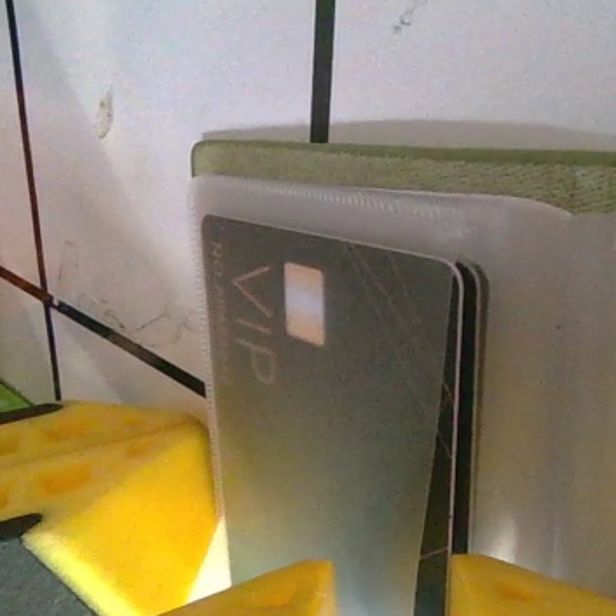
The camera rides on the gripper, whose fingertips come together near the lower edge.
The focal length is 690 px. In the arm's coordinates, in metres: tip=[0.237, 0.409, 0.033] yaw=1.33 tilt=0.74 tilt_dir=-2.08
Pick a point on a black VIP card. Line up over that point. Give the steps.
Black VIP card: at (334, 381)
Where the gripper would land: (417, 574)
Error right in the picture: about -0.015 m
Error up in the picture: about 0.026 m
Picture right, in the arm's axes = (cos(yaw), sin(yaw)) = (cos(1.33), sin(1.33)) = (0.238, 0.971)
Picture up, in the arm's axes = (-sin(yaw), cos(yaw)) = (-0.971, 0.238)
Move = error right * picture right + error up * picture up = -0.015 * (0.238, 0.971) + 0.026 * (-0.971, 0.238) = (-0.029, -0.008) m
New position = tip + move = (0.237, 0.409) + (-0.029, -0.008) = (0.208, 0.401) m
Length of the move = sqrt((-0.029)^2 + (-0.008)^2) = 0.030 m
Lined up to begin with (within 0.02 m)? 0.030 >= 0.02, so no
